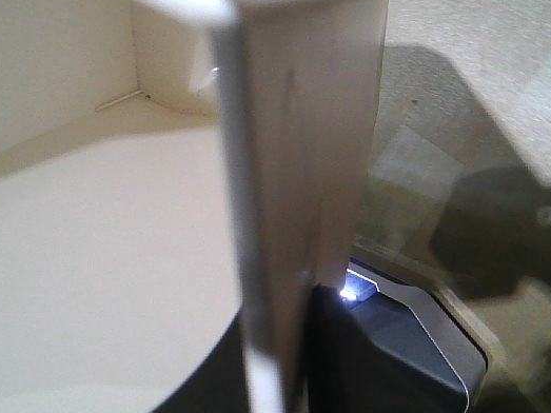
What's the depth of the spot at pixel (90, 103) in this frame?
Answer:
48.9 centimetres
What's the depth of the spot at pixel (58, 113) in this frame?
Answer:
45.3 centimetres
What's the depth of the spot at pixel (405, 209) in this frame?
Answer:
78.1 centimetres
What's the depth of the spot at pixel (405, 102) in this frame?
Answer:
73.4 centimetres
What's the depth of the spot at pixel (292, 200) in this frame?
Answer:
10.5 centimetres
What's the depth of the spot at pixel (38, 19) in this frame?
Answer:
39.5 centimetres
